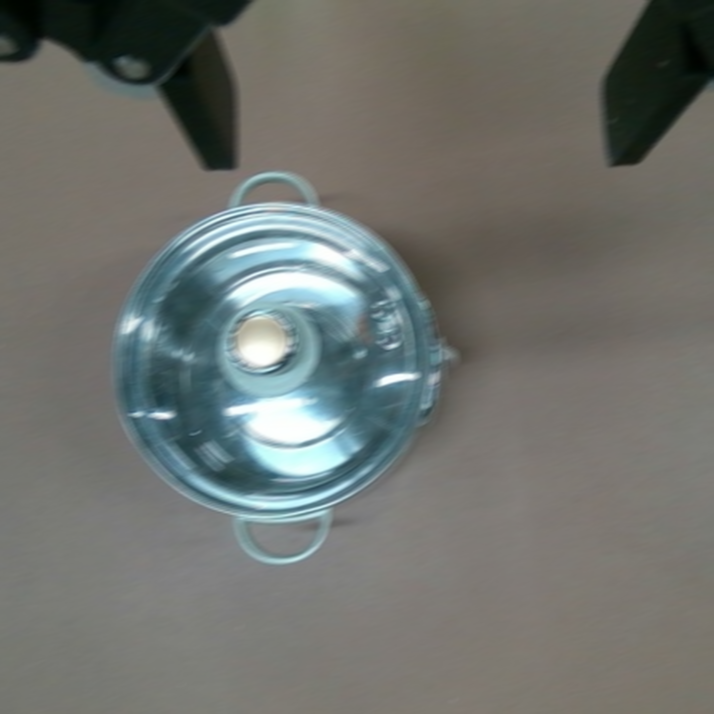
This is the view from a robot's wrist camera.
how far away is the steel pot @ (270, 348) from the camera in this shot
42.2 cm
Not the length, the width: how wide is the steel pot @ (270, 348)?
24.2 cm
